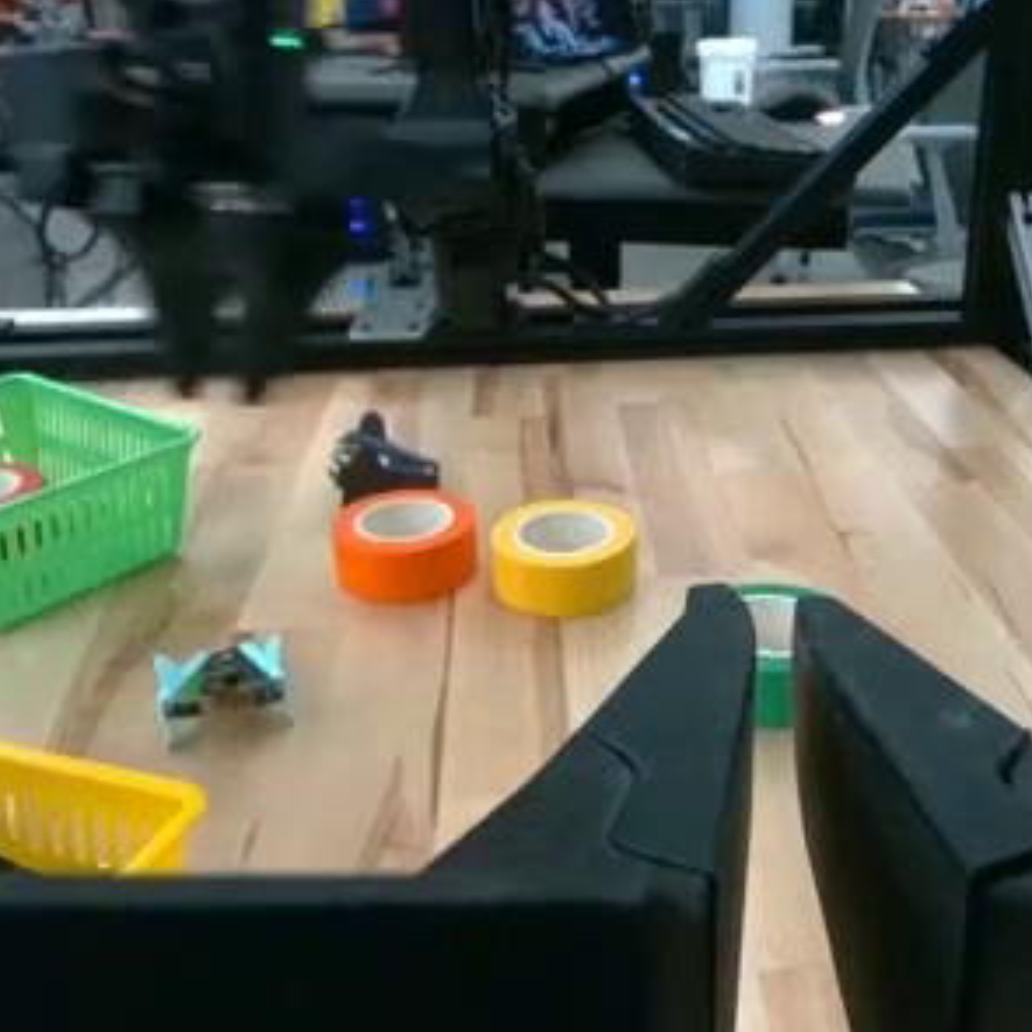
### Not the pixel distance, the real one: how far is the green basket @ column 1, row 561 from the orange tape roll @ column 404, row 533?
Just about 15.7 cm.

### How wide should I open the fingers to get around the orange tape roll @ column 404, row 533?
Roughly 5.9 cm.

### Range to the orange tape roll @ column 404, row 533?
Roughly 50.2 cm from the viewpoint.

